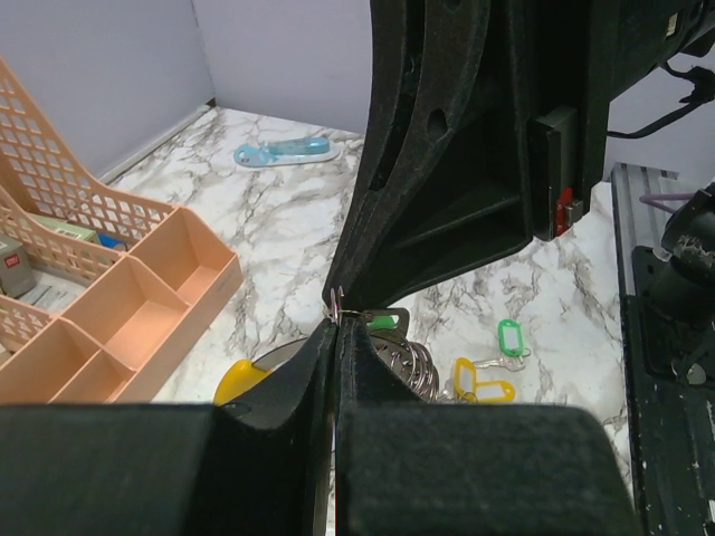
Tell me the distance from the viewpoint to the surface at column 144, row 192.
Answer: 630 mm
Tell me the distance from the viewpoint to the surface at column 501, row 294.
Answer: 503 mm
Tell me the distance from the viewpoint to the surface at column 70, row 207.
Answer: 534 mm
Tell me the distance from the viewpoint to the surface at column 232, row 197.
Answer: 624 mm
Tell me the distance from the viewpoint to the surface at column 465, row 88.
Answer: 115 mm
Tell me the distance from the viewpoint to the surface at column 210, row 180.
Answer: 653 mm
